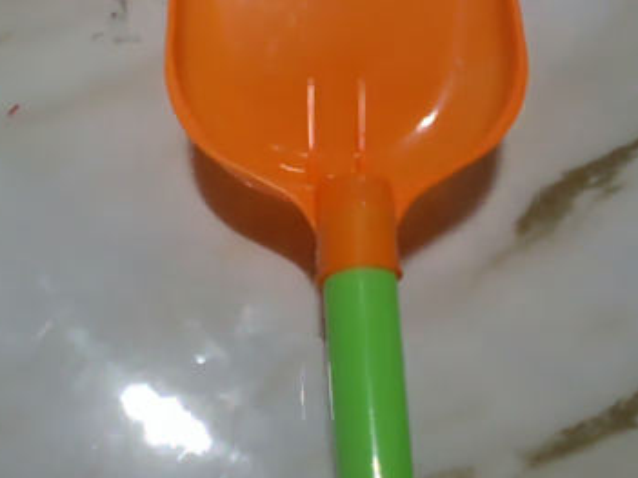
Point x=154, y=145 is 0.0 cm above the table.
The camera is 25.6 cm above the table.
